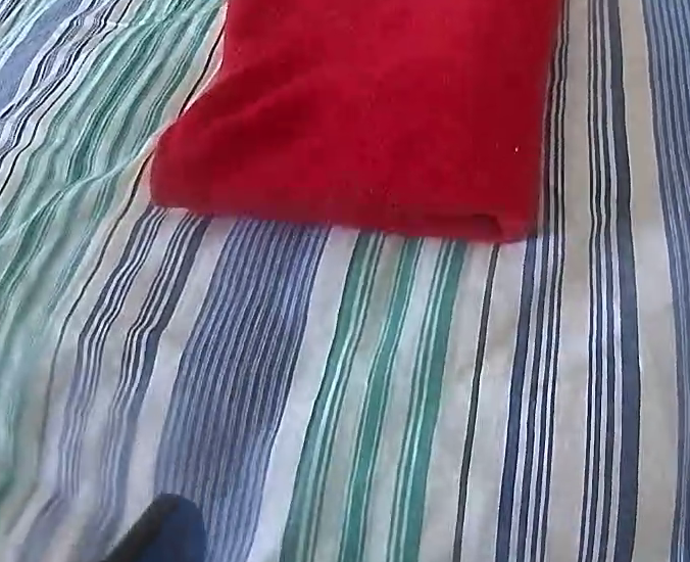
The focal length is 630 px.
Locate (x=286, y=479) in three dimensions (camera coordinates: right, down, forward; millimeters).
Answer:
(-24, 74, 228)

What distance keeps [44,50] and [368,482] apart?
1.510 feet

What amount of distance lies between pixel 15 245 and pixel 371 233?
0.731 ft

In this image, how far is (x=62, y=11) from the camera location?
0.509m

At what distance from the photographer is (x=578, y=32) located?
31.7 cm

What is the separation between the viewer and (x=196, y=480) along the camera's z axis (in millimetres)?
239

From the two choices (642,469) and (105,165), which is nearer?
(642,469)

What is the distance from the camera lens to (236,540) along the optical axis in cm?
22.1

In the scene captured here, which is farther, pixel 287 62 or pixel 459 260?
pixel 287 62

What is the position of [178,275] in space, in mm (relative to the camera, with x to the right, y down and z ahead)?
(-81, -3, 298)

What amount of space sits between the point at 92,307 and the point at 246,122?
118 millimetres

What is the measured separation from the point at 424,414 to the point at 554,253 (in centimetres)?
8.6

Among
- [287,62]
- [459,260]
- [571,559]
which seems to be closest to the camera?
[571,559]

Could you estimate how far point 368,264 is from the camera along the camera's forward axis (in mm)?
270

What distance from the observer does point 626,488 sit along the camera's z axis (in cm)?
19.1

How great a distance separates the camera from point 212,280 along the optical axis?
29.0 cm

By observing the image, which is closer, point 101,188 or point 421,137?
point 421,137

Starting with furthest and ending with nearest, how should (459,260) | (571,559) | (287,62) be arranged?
(287,62)
(459,260)
(571,559)

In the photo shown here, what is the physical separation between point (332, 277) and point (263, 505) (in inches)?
3.94

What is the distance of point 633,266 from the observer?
0.235 meters

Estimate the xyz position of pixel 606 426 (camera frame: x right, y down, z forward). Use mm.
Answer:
(92, 52, 205)

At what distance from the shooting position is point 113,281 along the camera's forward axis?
1.005 feet

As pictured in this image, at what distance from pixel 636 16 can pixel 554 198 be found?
0.485 feet
